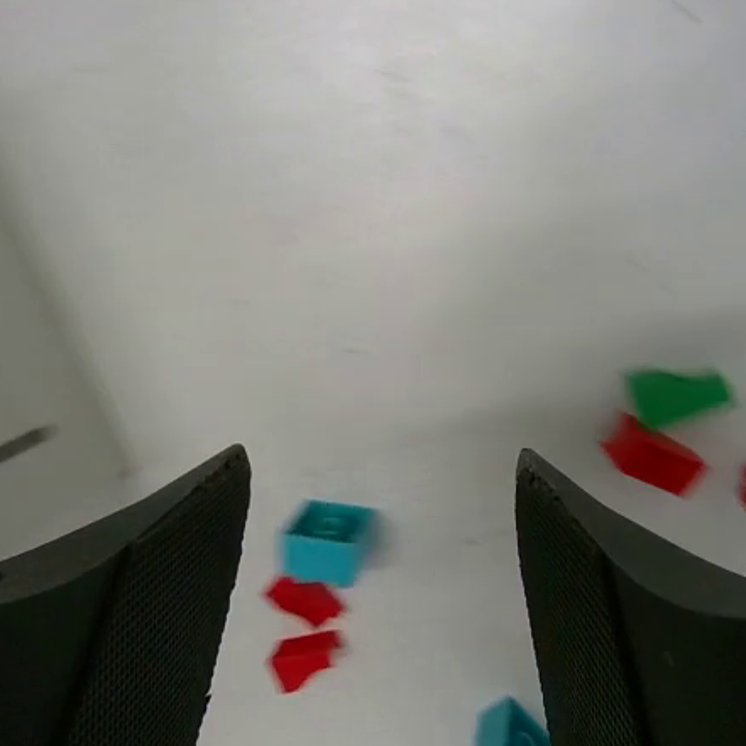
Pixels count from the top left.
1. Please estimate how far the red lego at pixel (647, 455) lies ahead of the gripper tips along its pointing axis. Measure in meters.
I'd say 0.05 m.
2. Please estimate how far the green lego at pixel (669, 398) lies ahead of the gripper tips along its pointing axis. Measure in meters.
I'd say 0.06 m.
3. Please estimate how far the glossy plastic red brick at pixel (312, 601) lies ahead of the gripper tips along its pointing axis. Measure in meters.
I'd say 0.03 m.
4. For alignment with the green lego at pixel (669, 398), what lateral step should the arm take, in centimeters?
Roughly 10 cm to the right.
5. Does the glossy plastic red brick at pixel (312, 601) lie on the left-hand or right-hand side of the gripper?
Left for the glossy plastic red brick at pixel (312, 601).
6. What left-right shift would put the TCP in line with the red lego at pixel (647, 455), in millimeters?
Should be 92 mm to the right.
